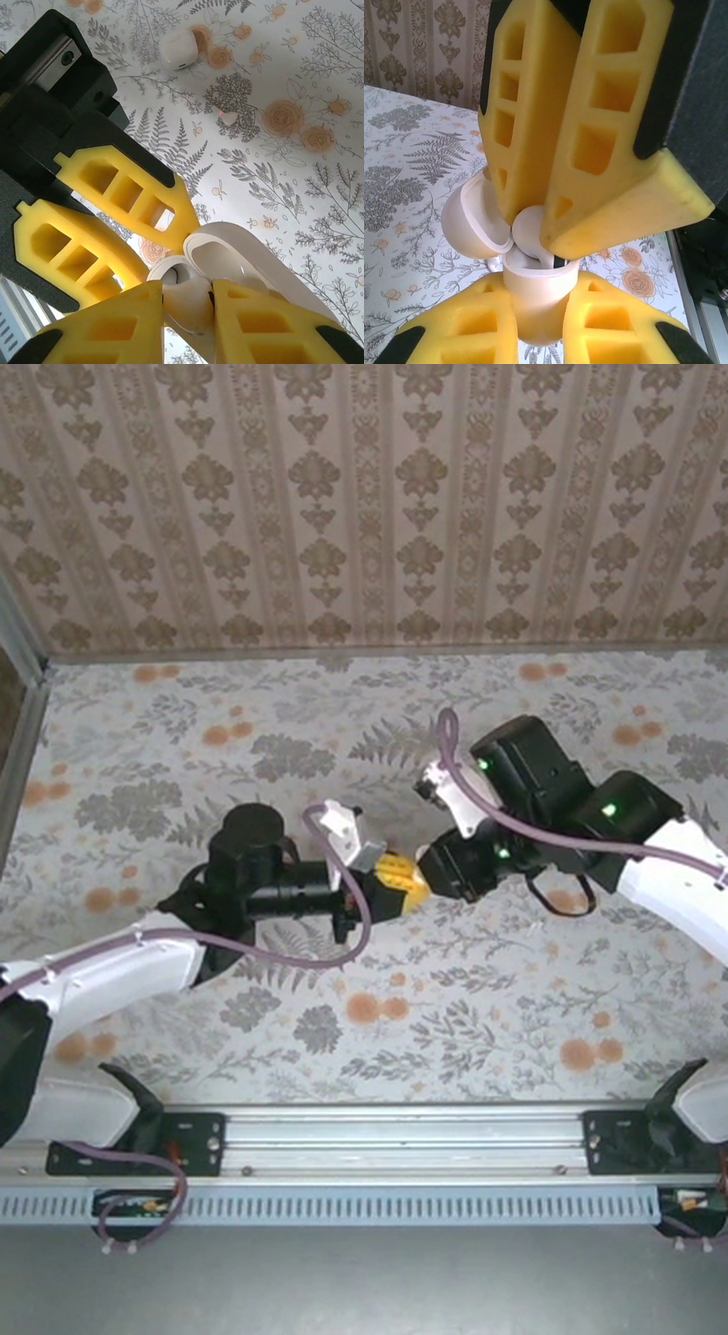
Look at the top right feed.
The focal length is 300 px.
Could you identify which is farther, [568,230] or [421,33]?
[421,33]

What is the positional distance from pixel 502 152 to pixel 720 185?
0.06 m

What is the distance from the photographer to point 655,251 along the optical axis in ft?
1.33

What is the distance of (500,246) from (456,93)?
687mm

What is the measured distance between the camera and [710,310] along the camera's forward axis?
0.35 metres

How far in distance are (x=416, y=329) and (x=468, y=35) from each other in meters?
0.67

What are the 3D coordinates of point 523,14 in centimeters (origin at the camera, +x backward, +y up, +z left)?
(-7.6, 4.4, 0.6)

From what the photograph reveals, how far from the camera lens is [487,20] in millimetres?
593

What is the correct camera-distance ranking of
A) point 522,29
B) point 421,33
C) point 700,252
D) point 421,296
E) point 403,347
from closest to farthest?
point 403,347 < point 522,29 < point 421,296 < point 700,252 < point 421,33

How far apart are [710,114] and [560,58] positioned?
0.04m

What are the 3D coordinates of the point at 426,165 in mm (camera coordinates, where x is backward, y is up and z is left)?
(-456, 26, 188)

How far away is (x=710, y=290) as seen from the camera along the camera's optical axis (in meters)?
0.36

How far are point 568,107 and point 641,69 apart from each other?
18 millimetres

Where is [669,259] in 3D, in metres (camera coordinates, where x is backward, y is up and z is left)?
(-0.401, -0.103, -0.166)

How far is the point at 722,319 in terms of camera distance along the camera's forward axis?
1.123 ft

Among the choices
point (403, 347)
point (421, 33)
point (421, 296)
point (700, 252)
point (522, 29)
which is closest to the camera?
point (403, 347)

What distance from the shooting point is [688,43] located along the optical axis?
44mm

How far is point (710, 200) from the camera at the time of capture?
6.6 cm

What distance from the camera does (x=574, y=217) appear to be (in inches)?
2.46

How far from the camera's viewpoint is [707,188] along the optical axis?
62mm

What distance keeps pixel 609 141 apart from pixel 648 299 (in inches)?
13.08

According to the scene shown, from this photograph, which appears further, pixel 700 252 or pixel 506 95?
pixel 700 252

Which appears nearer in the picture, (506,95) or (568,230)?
(568,230)
